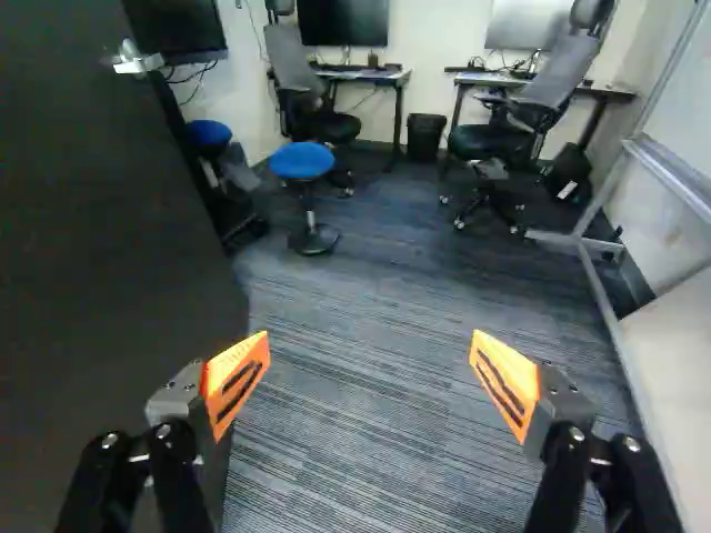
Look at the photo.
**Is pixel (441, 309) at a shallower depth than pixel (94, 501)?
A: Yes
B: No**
B

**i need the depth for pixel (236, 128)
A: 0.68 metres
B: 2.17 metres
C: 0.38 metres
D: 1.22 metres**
B

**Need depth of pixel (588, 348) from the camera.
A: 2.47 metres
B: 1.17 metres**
B

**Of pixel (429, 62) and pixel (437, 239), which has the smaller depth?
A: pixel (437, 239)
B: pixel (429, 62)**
A

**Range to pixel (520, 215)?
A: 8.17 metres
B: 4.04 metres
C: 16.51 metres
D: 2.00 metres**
D

